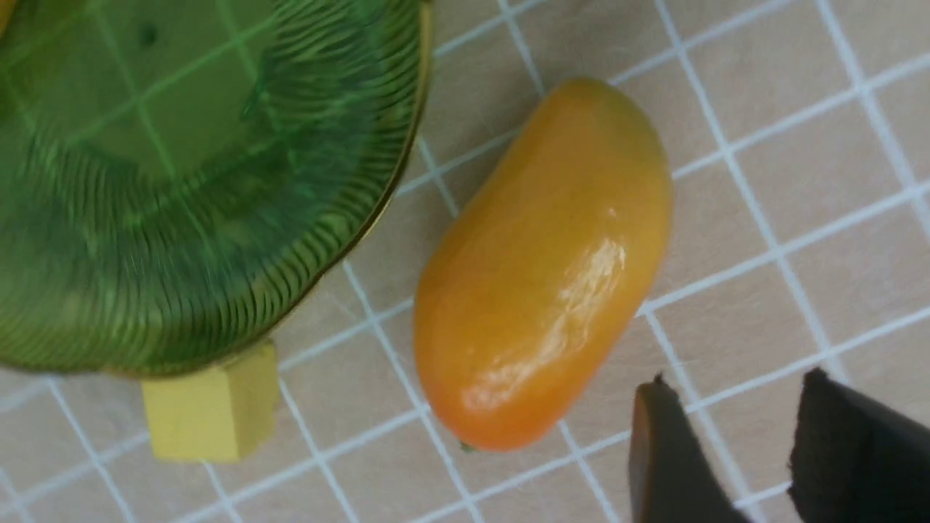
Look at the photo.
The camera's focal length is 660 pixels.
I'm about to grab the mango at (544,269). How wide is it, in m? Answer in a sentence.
In reality, the mango at (544,269) is 0.063 m wide.
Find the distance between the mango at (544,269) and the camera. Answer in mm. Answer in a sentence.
In camera coordinates, the mango at (544,269) has a depth of 198 mm.
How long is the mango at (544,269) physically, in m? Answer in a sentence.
The span of the mango at (544,269) along its longest direction is 0.114 m.
